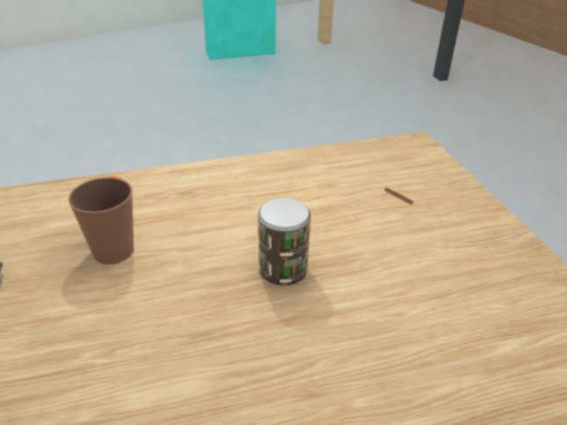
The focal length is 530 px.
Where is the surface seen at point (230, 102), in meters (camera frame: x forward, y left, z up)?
(2.784, 0.282, 0.587)

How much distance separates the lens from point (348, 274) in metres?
0.791

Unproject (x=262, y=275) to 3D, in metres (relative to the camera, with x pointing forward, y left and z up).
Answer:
(0.773, 0.031, -0.093)

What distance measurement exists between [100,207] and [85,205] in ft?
0.087

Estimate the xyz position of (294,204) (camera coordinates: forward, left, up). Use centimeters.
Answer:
(74.4, -1.5, 1.1)

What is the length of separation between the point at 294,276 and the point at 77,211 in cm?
32.2

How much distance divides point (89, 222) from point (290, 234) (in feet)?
0.939

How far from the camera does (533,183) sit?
2191 millimetres

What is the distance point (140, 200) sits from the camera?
935mm

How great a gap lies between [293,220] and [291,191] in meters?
0.257

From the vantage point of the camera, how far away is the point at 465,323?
721mm

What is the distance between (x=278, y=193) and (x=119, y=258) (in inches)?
12.33

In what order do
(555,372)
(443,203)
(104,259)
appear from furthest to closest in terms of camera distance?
(443,203) > (104,259) > (555,372)

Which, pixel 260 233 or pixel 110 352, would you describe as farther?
pixel 260 233

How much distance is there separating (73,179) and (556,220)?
172.7 cm

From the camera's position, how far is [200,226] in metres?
0.878

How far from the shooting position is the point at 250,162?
1.047m

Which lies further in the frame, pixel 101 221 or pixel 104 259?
pixel 104 259

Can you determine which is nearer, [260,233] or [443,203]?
[260,233]

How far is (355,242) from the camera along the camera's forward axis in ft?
2.800

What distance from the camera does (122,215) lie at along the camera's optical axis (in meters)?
0.750

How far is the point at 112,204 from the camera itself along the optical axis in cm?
81.4

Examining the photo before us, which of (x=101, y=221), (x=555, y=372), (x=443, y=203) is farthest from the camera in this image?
(x=443, y=203)
